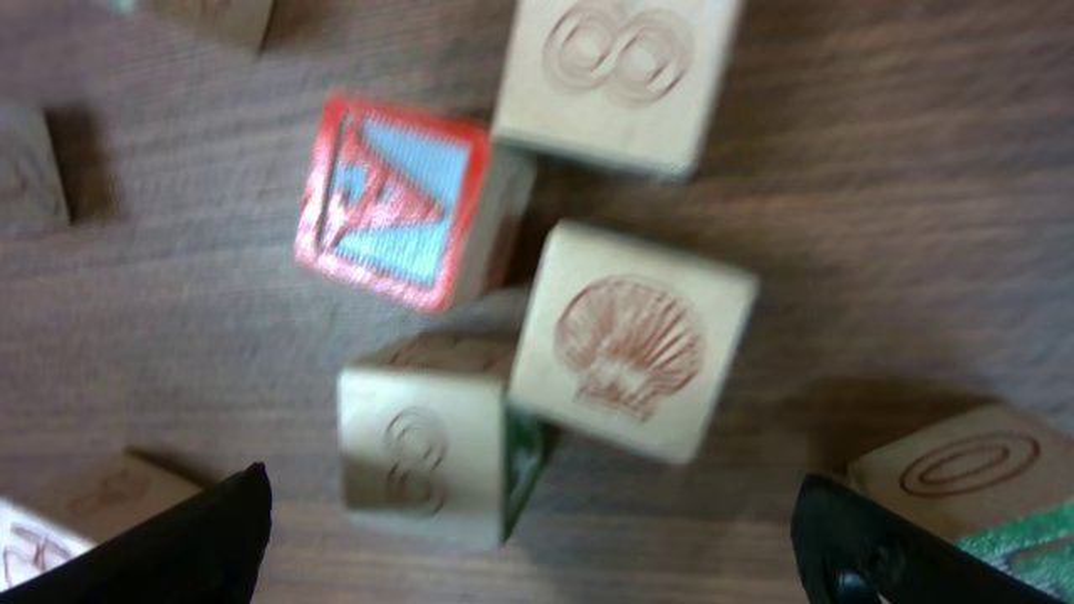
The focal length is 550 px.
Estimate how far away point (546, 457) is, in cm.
12.1
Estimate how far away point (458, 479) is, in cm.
9.2
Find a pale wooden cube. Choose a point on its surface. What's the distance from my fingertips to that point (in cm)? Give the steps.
Where the fingertips would meet: at (530, 500), depth ≈ 9.5 cm
Pale wooden cube: at (640, 307), depth ≈ 8.1 cm
Forward = object depth − fingertip depth = 8.1 − 9.5 = -1.4 cm
Right of the fingertips ≈ 1.6 cm
Down from the fingertips ≈ -3.4 cm
Straight-line distance = √(forward² + right² + down²) = √((-1.4)² + 1.6² + (-3.4)²) = 4.0 cm
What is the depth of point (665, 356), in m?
0.081
